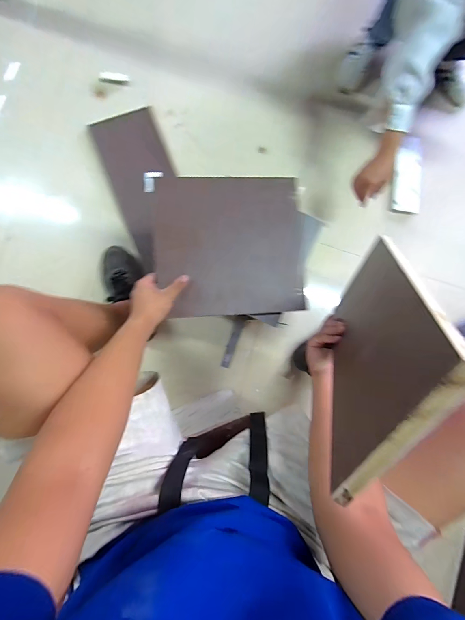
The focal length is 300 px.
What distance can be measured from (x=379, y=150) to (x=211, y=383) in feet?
2.561

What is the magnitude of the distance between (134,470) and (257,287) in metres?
0.381

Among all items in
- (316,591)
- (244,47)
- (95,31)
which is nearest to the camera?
(316,591)

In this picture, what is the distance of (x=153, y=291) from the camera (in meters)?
0.551

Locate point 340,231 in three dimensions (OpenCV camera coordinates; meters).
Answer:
(0.324, -0.235, 0.914)

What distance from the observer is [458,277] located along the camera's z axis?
3.762ft

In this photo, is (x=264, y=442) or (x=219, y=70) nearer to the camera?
(x=264, y=442)

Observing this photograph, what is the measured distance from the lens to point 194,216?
0.638m

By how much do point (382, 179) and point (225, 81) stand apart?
0.866 meters

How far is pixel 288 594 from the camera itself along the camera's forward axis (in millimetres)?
267

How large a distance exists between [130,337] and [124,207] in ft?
1.900

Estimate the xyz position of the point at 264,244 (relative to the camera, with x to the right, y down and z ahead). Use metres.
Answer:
(0.068, -0.139, 0.643)

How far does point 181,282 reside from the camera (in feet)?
1.915

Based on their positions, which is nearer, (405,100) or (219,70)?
(405,100)

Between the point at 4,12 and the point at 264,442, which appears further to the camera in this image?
the point at 4,12

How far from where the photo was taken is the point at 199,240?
636mm

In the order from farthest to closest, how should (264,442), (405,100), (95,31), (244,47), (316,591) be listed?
(244,47), (95,31), (405,100), (264,442), (316,591)

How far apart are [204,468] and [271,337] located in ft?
1.684

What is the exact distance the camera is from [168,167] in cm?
93.2

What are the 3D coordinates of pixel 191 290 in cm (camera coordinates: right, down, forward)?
(-8.1, -3.8, 59.6)

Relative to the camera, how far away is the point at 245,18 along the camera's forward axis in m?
1.136

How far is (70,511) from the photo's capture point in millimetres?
282

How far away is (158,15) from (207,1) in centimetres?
18.5
